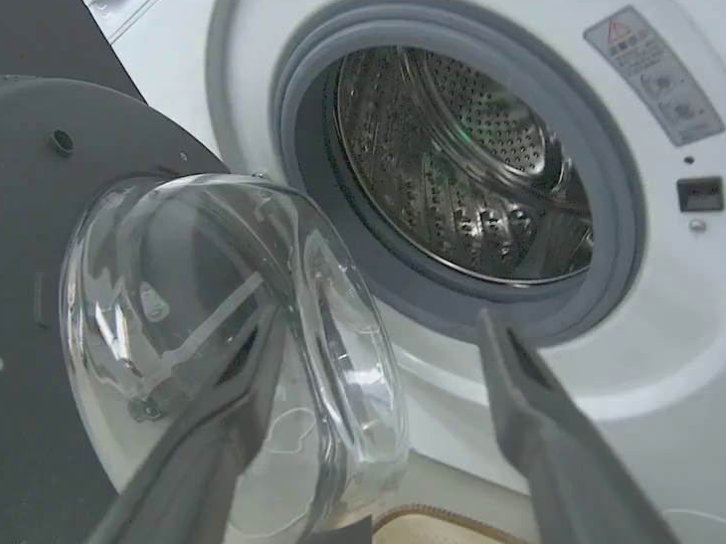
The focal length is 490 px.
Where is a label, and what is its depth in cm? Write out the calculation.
Location: (633, 47)
Edges: (607, 18), (706, 137)
Size in pixels = sqrt((706 - 607)^2 + (137 - 18)^2) = 155 px
Real size ≈ 8.1 cm
Depth = focal length * real size / size in pixels = 490 * 8.1 / 155 = 25.6 cm
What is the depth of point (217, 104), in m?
0.485
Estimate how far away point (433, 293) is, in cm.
54.8
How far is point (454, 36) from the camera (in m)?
0.295
